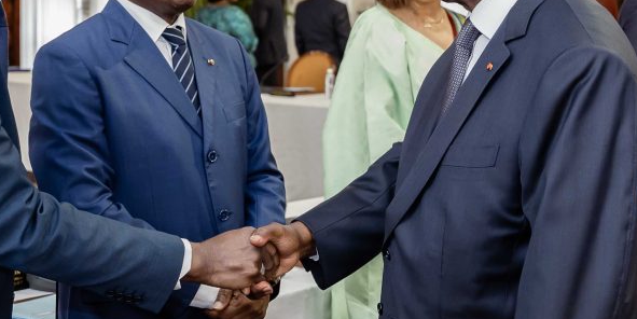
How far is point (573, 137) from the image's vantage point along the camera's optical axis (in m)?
1.77

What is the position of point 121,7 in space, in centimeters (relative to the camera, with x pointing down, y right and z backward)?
(-31, -40, -266)

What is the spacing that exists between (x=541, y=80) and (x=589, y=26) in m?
0.12

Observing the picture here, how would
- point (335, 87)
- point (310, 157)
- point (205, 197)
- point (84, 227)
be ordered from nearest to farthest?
point (84, 227)
point (205, 197)
point (335, 87)
point (310, 157)

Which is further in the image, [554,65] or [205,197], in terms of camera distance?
[205,197]

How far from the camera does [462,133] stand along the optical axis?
1922mm

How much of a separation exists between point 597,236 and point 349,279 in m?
1.62

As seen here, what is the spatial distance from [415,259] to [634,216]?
353 millimetres

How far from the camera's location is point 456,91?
204 cm

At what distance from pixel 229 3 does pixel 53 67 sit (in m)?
9.49

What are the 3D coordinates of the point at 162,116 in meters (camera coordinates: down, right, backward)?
(-0.08, -0.30, -2.53)

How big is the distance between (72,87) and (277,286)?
0.61 metres

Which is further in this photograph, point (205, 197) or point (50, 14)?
point (50, 14)

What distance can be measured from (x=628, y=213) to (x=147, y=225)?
1.02m

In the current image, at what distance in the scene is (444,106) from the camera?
2.06 meters

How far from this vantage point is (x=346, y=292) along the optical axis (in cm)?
336

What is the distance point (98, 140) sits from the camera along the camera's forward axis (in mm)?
2487

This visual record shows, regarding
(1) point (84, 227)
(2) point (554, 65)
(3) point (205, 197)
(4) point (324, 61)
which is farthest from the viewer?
(4) point (324, 61)

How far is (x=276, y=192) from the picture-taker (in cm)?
275

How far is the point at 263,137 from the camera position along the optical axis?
9.21 ft

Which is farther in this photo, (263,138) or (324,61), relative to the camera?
(324,61)

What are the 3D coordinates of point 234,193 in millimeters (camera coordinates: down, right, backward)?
(68, -169, -2621)

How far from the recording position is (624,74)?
1791 mm
